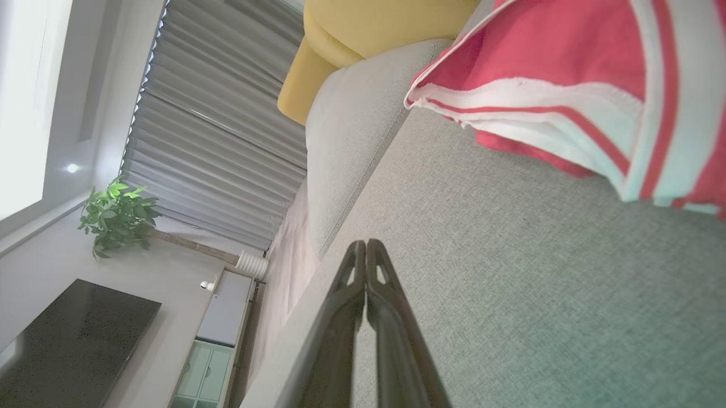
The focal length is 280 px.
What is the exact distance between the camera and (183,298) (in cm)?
281.1

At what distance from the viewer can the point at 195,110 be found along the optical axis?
3.192m

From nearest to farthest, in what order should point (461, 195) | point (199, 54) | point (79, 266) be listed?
1. point (461, 195)
2. point (79, 266)
3. point (199, 54)

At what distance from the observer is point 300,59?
235.4 cm

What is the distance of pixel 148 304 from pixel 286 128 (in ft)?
7.776

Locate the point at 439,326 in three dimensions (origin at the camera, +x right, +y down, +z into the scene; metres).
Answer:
(0.047, 0.062, 0.173)

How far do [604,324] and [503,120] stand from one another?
9.9 centimetres

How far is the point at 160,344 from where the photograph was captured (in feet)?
7.657

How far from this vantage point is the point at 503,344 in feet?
0.452

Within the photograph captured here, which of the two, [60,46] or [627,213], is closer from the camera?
[627,213]

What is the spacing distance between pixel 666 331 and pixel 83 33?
369.1cm

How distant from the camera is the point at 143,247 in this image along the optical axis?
3072 mm

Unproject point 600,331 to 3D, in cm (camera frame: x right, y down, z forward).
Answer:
(9.4, 4.2, 10.8)

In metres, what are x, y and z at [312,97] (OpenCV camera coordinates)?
(-0.460, -1.174, 2.533)

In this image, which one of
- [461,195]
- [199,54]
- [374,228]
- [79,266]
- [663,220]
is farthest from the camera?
[199,54]

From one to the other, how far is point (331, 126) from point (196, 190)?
3340mm

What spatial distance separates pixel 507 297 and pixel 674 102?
0.332 ft

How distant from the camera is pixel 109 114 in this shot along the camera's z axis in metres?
2.993

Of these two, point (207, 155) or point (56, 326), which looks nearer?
point (56, 326)

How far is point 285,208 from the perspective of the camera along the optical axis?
3.946 metres

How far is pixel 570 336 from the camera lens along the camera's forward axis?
0.380ft

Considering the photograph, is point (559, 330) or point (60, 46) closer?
point (559, 330)

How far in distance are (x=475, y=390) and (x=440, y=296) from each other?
0.184 feet
